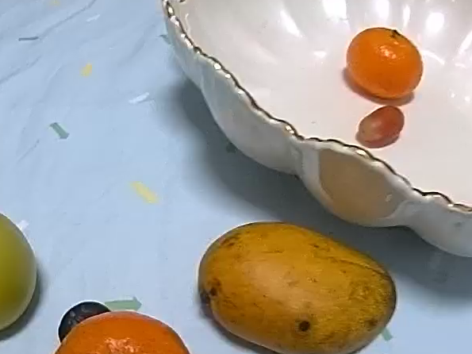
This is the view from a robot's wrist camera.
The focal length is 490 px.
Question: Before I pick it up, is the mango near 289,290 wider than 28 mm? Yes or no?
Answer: yes

